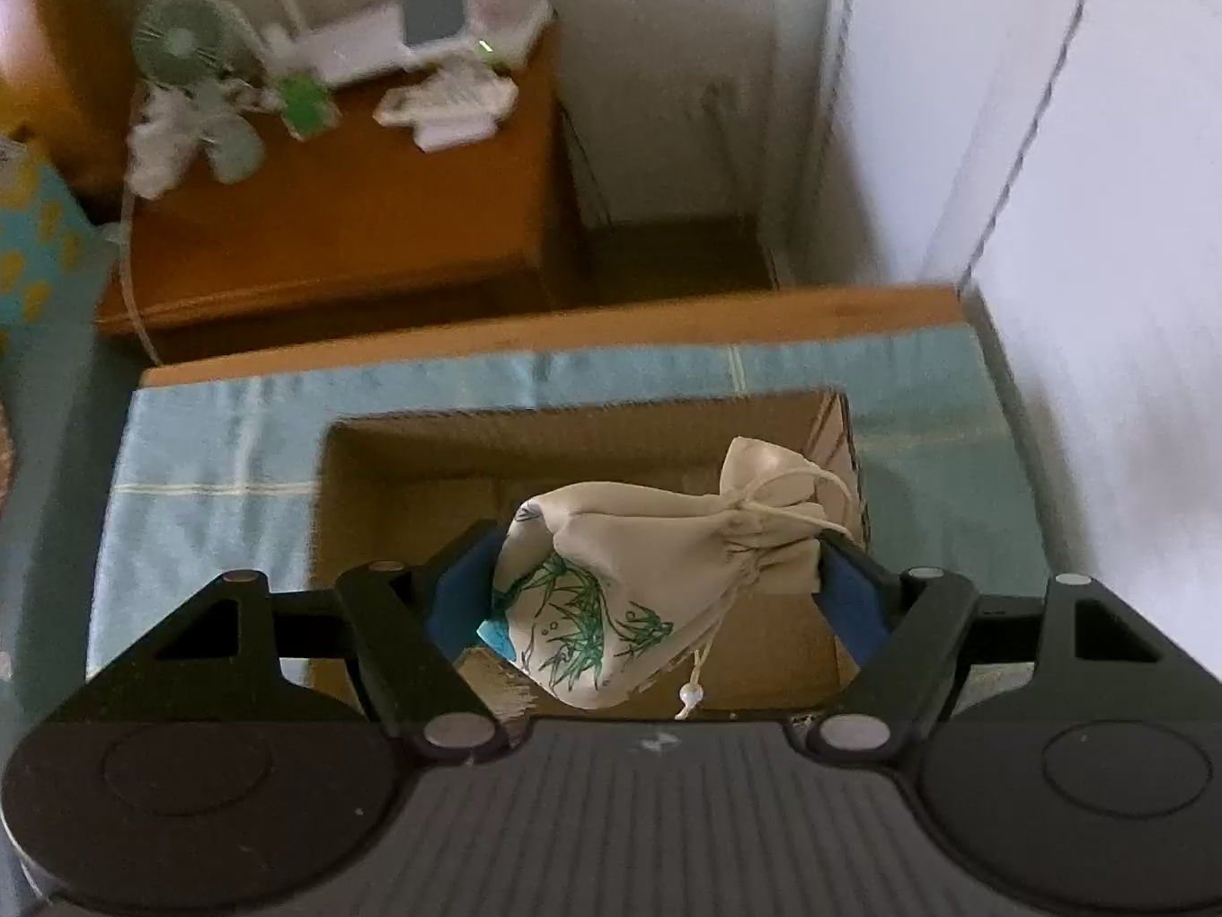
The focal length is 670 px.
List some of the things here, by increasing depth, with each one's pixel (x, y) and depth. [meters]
- cardboard box: [402, 487]; 0.322 m
- wooden nightstand: [353, 228]; 0.514 m

